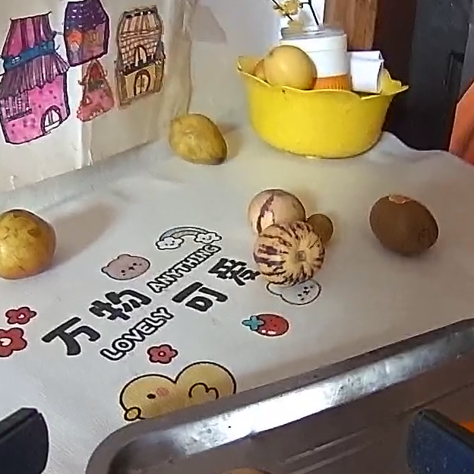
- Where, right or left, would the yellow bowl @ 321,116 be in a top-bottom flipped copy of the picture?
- right
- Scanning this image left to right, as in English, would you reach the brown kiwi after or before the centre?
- after
